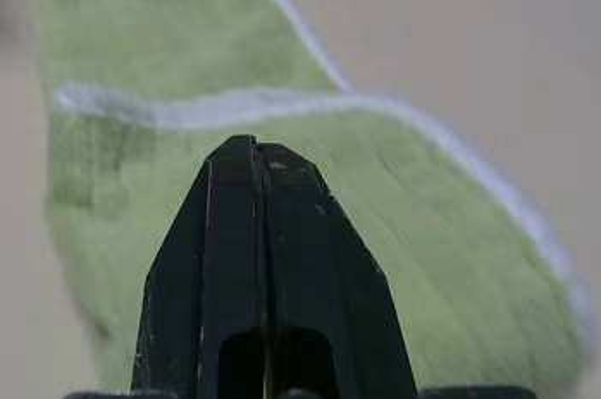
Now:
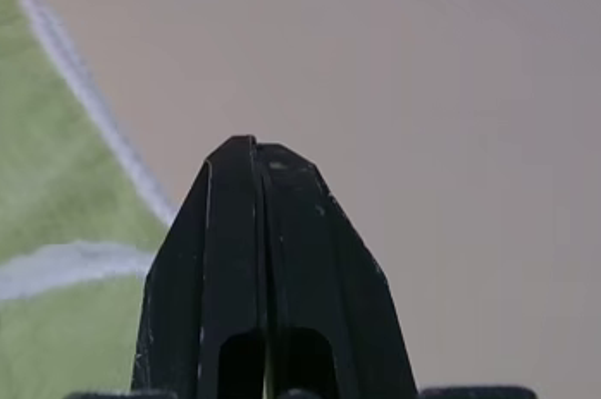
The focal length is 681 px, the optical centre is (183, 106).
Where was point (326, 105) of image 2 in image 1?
[494, 15]
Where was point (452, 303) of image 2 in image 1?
out of view
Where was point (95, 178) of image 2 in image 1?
[274, 43]
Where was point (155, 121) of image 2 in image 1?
[328, 7]
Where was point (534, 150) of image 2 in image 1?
out of view
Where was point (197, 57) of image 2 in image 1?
out of view
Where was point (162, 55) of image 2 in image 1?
out of view
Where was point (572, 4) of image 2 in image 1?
out of view
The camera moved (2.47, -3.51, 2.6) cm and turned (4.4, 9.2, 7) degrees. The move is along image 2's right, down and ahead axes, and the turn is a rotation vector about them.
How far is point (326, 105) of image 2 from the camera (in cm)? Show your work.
Match in image 1: (494, 15)
Lens distortion: small
Without the rotation = (494, 15) rotated by (-4.4, -9.2, -7) degrees = (359, 43)
Disparity in y = 43 - 105 = -62 px
Pixels from centre = 43 - 106 = -63 px
Depth = (focal length * move down - pixels from centre * move ahead) / disparity = (681 * (-3.51) - (-63) * 2.6) / (-62) = (-2390.31 - (-163.8)) / (-62) = -2226.51 / (-62) = 35.9 cm
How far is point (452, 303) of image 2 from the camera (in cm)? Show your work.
Match in image 1: out of view, so can't triangulate
Estimated depth ~ 25.4 cm
